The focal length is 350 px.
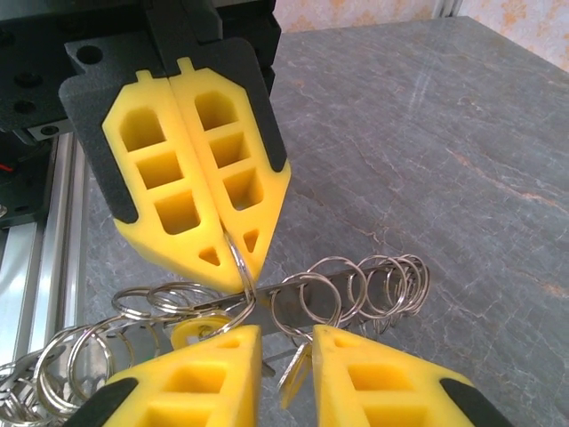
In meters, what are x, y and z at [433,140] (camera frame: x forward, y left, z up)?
(0.415, -0.174, 0.084)

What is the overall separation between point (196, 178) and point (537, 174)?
41.5cm

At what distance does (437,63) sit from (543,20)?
212 mm

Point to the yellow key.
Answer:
(191, 334)

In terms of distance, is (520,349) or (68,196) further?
(68,196)

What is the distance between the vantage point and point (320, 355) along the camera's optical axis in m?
0.07

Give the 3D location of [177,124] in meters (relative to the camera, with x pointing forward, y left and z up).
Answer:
(0.093, 0.030, 0.023)

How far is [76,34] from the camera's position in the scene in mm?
93

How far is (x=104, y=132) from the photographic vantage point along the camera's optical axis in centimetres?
8.8

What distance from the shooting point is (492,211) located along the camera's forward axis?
0.34m

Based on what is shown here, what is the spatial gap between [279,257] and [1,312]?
0.693ft

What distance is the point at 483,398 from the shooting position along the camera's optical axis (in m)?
0.06

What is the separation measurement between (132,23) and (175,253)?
6.5 cm

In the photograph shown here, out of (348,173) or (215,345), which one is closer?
(215,345)

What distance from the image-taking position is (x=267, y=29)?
0.14 meters

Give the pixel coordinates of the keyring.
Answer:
(373, 280)

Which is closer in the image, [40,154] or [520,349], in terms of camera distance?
[520,349]

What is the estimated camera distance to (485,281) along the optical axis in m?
0.29

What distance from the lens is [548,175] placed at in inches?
14.92
